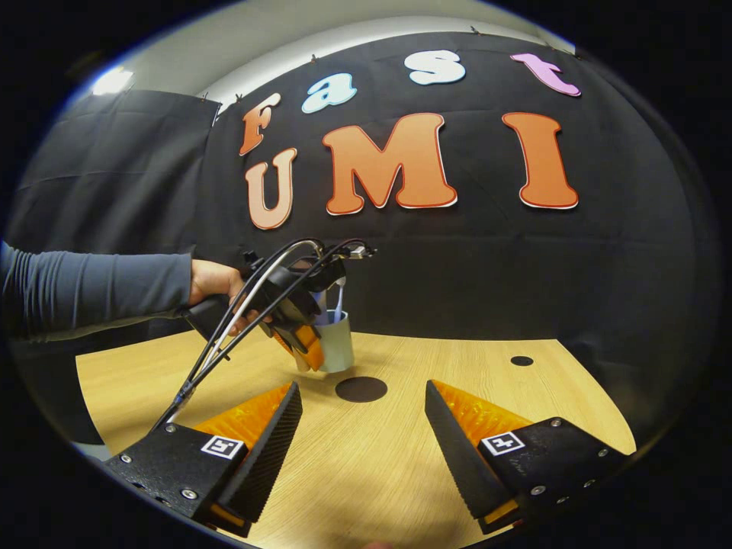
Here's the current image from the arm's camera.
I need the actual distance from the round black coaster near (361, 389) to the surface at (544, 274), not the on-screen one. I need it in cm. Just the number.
48.9
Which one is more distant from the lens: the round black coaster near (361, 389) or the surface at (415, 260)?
surface at (415, 260)
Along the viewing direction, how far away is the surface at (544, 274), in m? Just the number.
0.462
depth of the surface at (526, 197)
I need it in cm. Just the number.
43.5
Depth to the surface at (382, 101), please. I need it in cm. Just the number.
52.8
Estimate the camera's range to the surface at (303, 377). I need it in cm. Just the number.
42.8
